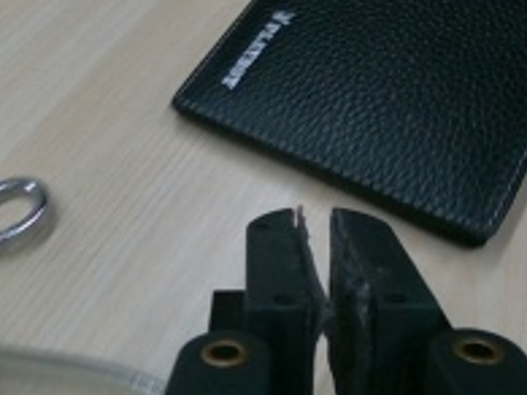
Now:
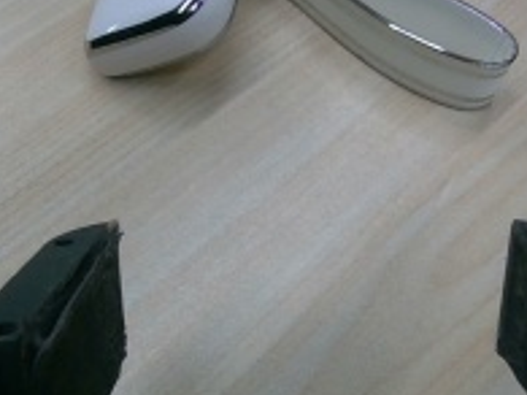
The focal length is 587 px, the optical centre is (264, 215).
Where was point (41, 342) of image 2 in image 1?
on the gripper
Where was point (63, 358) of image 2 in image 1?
on the gripper
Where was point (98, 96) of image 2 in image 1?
out of view
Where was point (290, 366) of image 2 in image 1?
out of view
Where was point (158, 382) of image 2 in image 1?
out of view
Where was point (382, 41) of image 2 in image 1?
out of view
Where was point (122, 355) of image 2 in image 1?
out of view
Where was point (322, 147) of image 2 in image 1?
out of view
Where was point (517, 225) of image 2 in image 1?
on the gripper
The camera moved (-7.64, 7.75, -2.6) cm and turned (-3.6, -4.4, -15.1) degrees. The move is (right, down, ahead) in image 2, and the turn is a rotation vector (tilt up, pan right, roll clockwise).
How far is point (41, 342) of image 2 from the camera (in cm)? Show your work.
Same point in image 1: it moves with the camera, so can't triangulate
Estimated depth ≈ 6.8 cm
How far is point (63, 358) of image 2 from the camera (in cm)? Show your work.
Same point in image 1: it moves with the camera, so can't triangulate
Estimated depth ≈ 7.3 cm
